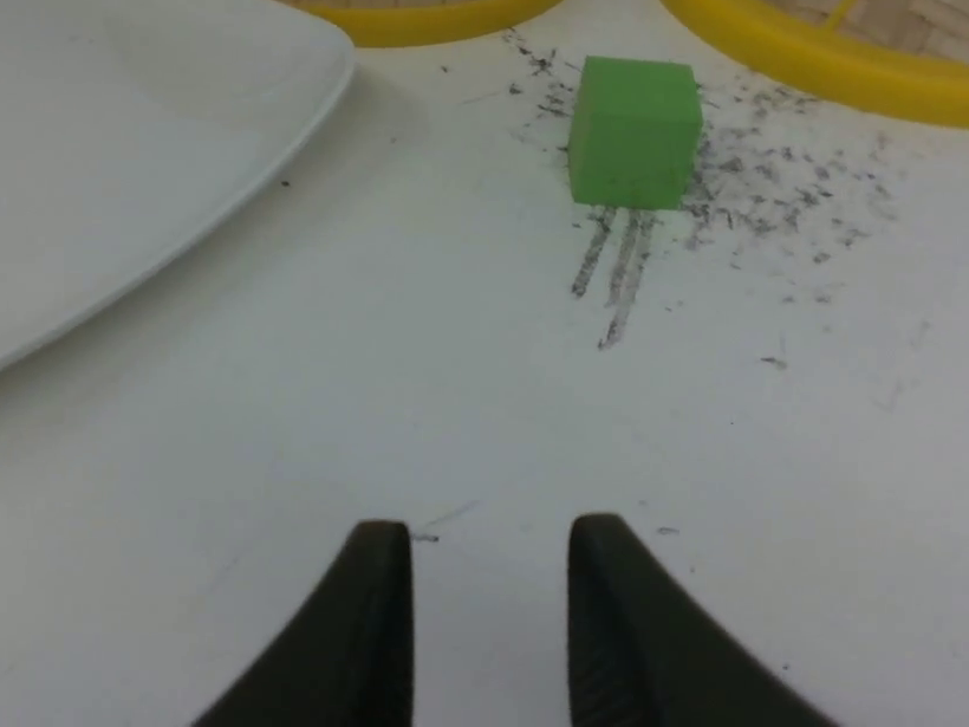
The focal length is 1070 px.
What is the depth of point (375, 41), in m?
0.41
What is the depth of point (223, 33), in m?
0.38
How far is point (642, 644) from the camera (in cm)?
8.7
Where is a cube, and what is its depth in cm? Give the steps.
Pixel: (636, 125)
Edges: (628, 207), (642, 61)
Size in pixels = sqrt((642 - 628)**2 + (207 - 61)**2) = 147 px
Real size ~ 4.7 cm
Distance from the camera = focal length * real size / size in pixels = 1070 * 4.7 / 147 = 34.2 cm
